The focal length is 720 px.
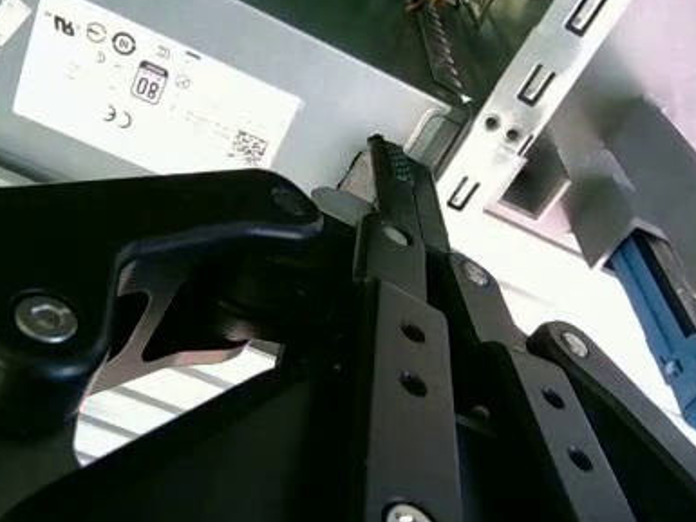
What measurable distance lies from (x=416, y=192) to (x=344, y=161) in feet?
0.24

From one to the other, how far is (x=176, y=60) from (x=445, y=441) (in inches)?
6.18

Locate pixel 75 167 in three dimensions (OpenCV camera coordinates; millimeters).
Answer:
(-86, -30, 222)

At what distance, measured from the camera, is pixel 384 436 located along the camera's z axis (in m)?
0.08

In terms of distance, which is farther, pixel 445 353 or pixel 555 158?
pixel 555 158

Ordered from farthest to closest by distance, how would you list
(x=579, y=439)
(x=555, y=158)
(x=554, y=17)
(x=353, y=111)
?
(x=555, y=158)
(x=353, y=111)
(x=554, y=17)
(x=579, y=439)

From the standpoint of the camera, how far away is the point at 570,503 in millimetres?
78

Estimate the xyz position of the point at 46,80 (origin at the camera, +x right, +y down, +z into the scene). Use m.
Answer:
(-0.089, -0.053, 0.206)

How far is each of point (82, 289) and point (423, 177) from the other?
0.308 ft

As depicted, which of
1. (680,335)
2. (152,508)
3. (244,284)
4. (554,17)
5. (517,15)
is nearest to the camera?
(152,508)

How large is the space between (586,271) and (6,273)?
39.7cm

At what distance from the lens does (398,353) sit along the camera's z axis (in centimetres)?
9.1

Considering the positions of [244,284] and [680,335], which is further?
[680,335]

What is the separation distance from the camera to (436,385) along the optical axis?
0.09 meters

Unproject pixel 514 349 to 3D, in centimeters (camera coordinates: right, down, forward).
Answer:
(2.4, 1.3, 10.6)

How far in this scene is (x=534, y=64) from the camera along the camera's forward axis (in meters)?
0.19

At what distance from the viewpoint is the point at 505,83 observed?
191mm

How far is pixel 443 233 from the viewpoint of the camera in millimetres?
139

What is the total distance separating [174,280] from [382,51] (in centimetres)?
14.0

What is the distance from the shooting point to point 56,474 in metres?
0.07

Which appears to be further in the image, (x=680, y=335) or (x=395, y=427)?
(x=680, y=335)

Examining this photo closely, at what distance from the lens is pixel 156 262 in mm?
95

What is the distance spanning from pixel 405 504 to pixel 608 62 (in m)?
0.33
